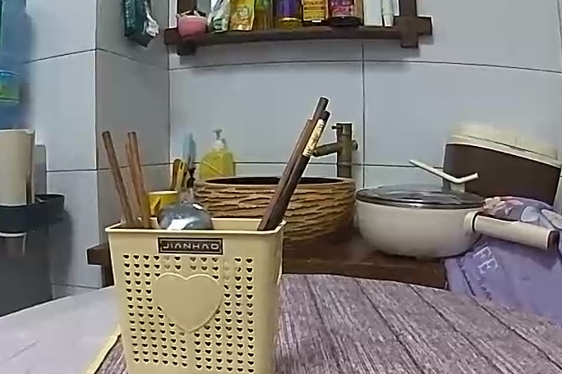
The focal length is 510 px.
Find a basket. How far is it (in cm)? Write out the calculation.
Location: (197, 297)
Edges: (119, 309), (278, 316)
Span in the image = √((278 − 119)² + (316 − 309)²) = 159 px
Actual span ≈ 13.2 cm
Distance from the camera = focal length × actual span / span in the image = 510 × 13.2 / 159 = 42.3 cm
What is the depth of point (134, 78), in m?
1.293
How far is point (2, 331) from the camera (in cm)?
58.5
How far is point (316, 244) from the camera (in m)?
1.098
